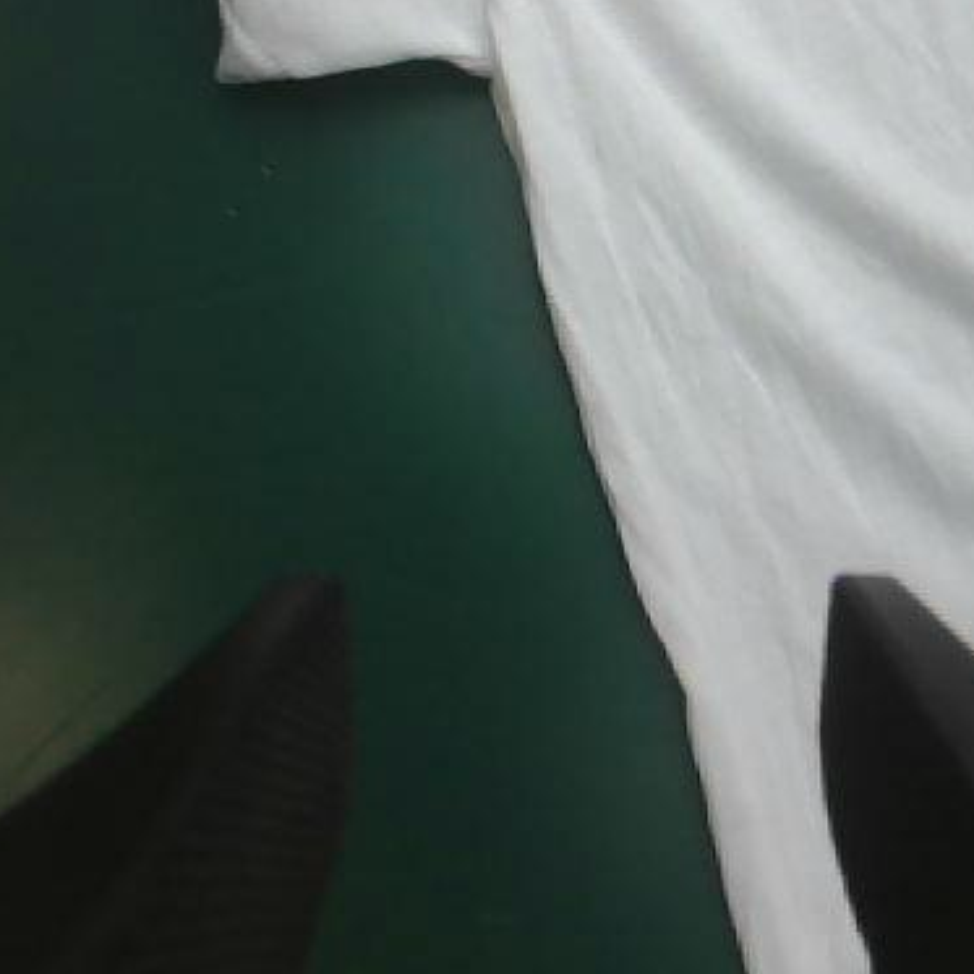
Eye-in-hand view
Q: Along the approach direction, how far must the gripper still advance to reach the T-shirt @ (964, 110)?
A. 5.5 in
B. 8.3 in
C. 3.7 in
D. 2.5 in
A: B.
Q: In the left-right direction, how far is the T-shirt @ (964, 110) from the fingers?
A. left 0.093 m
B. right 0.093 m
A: B.
